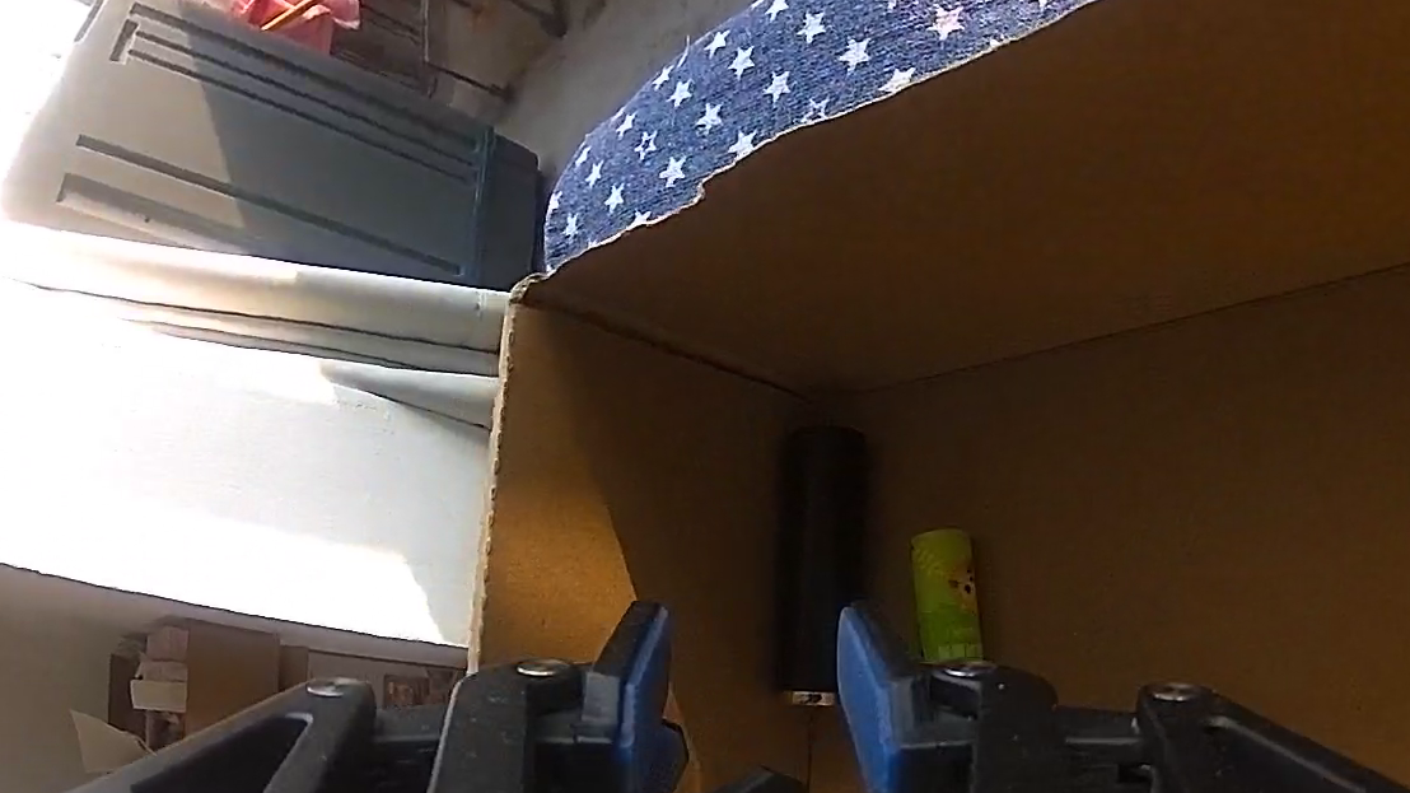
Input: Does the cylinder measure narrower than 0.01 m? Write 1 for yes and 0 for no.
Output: 0
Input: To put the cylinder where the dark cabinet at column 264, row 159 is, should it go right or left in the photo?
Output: left
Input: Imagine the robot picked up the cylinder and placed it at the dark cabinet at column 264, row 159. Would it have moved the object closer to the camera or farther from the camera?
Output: farther
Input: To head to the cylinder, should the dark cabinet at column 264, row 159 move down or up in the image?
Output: down
